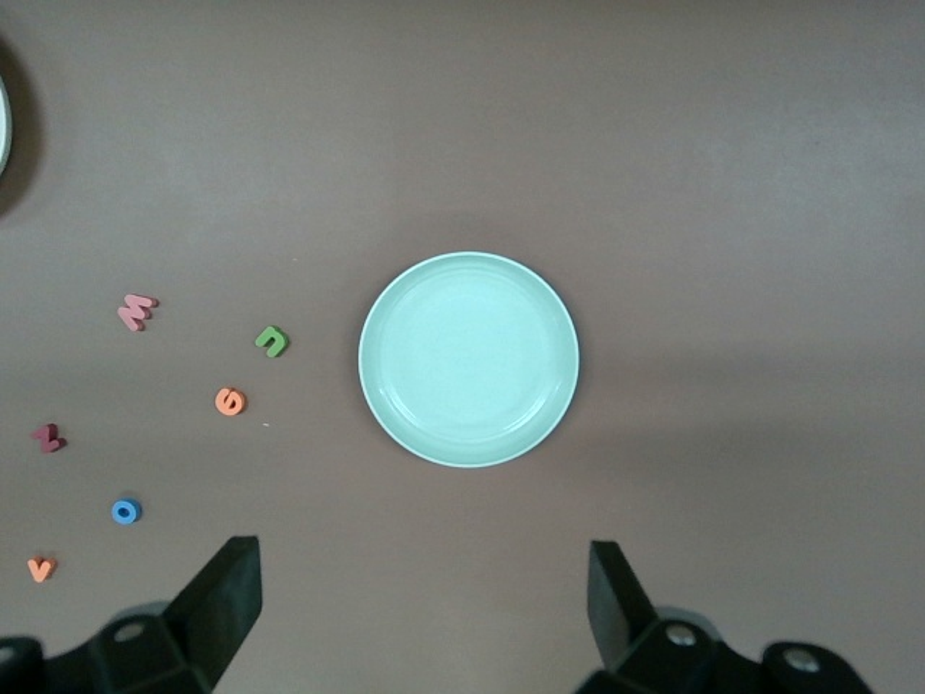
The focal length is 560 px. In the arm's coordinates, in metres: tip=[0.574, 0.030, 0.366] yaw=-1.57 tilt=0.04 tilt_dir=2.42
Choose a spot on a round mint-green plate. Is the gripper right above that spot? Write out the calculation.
Round mint-green plate: pixel (467, 343)
Spot straight below the gripper: (461, 356)
Gap right in the picture ≈ 0.006 m
Gap up in the picture ≈ 0.012 m
Picture right, in the arm's axes = (cos(yaw), sin(yaw)) = (cos(-1.57), sin(-1.57)) = (0.001, -1.000)
Picture up, in the arm's axes = (-sin(yaw), cos(yaw)) = (1.000, 0.001)
Move = gap right * picture right + gap up * picture up = 0.006 * (0.001, -1.000) + 0.012 * (1.000, 0.001) = (0.012, -0.006) m
New position = tip + move = (0.574, 0.030) + (0.012, -0.006) = (0.586, 0.024) m
Length of the move = sqrt(0.012^2 + (-0.006)^2) = 0.013 m
Lined up (within 0.02 m)? 0.013 < 0.02, so yes
